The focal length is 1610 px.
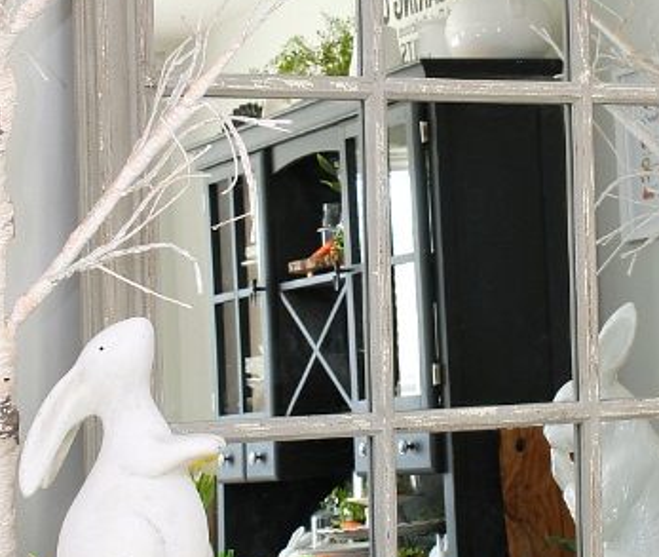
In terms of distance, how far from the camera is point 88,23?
5.51 ft

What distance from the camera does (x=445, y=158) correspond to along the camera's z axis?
70.3 inches

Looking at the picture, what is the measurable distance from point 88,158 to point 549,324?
0.55 m

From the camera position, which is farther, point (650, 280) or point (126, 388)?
point (650, 280)

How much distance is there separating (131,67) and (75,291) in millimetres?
251

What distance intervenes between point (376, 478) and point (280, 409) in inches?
5.1

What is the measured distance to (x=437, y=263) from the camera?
1.77 m

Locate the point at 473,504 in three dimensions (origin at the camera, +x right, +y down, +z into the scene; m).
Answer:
(0.16, 0.25, 1.77)

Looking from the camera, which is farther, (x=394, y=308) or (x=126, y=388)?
(x=394, y=308)

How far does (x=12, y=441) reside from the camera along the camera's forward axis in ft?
4.64

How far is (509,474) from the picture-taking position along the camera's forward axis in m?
1.79

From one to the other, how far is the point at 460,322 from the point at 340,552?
11.2 inches

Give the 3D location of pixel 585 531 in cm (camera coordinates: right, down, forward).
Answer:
(29, 29, 182)

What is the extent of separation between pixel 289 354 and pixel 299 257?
10 centimetres

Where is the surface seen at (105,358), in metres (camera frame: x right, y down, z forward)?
(-0.19, 0.07, 1.42)

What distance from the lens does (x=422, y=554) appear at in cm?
175

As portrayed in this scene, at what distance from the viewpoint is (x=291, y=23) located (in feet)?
5.67

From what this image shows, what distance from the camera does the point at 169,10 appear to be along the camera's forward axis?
170 centimetres

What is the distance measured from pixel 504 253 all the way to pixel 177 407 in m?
0.41

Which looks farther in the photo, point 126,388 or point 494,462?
point 494,462

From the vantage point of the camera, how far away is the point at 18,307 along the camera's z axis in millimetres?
1422
